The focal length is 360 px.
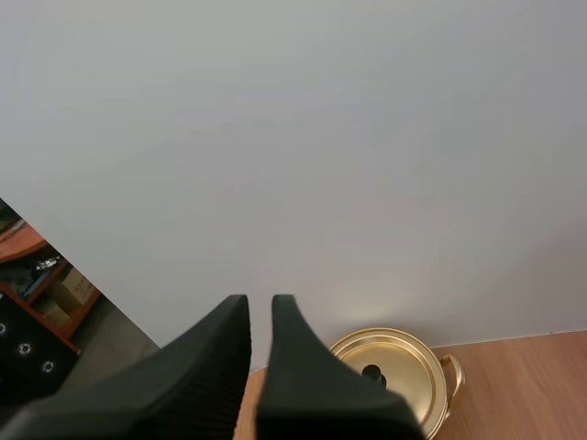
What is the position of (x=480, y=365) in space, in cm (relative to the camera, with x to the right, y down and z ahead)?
(24.4, 19.8, 47.9)

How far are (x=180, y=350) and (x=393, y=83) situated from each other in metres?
0.283

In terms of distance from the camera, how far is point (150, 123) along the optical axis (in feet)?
1.123

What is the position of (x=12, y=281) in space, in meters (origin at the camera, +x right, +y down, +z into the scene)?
(-1.342, 0.293, 1.647)

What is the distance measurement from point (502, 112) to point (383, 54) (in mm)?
117

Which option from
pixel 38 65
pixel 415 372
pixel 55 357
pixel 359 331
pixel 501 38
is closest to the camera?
pixel 501 38

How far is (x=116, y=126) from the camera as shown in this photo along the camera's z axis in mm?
348

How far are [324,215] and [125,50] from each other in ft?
0.798

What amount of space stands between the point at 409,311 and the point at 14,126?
1.659 feet

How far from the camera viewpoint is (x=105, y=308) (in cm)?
198.2

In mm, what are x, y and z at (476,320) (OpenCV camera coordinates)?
(240, 138, 482)

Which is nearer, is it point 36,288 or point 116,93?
point 116,93

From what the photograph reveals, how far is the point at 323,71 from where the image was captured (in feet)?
0.980

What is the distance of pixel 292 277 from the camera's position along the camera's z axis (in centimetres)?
46.5

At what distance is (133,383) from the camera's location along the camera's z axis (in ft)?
0.213

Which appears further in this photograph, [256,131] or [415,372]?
[415,372]

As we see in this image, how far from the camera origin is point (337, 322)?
51.7 centimetres

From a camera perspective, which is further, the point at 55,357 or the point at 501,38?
the point at 55,357

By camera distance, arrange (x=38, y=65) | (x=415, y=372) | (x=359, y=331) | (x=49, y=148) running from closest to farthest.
(x=38, y=65), (x=49, y=148), (x=415, y=372), (x=359, y=331)

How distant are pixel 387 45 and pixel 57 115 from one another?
1.034 ft

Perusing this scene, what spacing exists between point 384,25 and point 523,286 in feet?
1.154

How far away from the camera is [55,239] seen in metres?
0.460

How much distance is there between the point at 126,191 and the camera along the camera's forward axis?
1.306 feet
